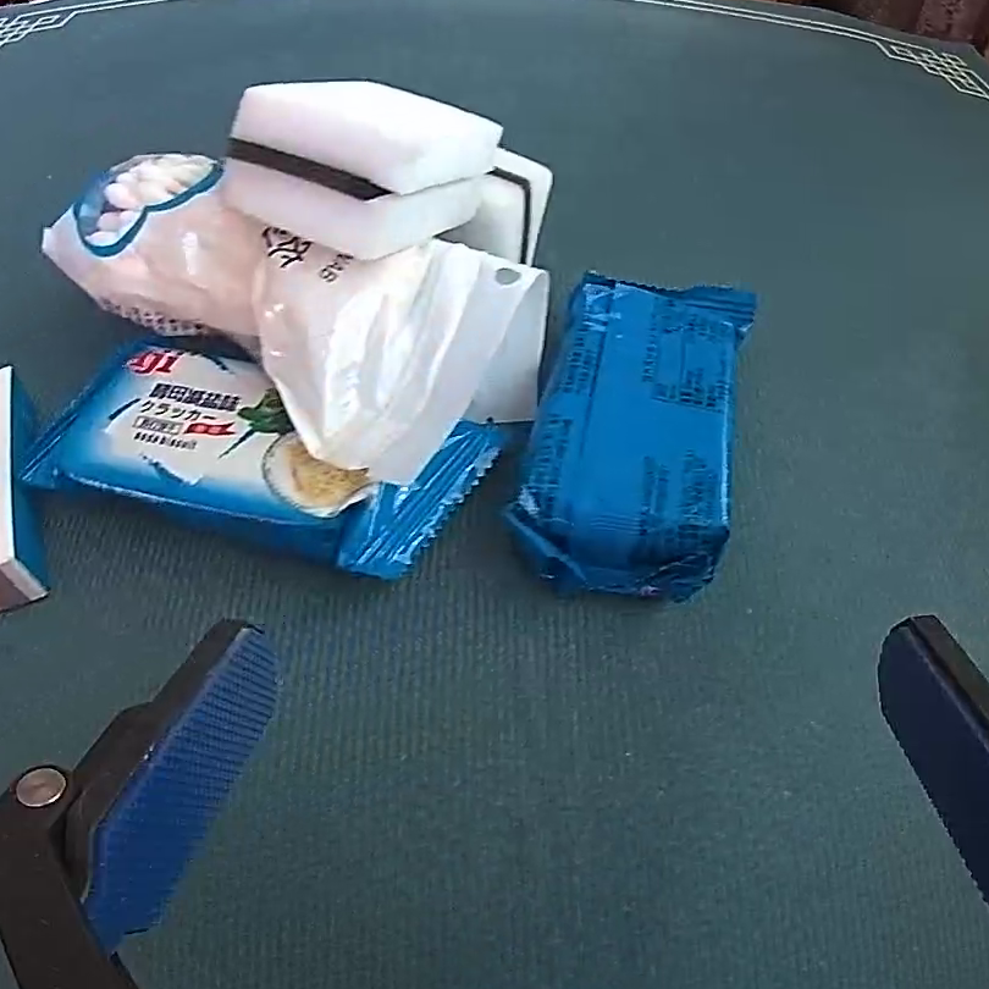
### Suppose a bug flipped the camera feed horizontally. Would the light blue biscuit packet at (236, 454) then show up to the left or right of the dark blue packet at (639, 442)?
right

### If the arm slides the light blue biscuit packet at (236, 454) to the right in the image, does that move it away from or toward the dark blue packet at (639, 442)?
toward

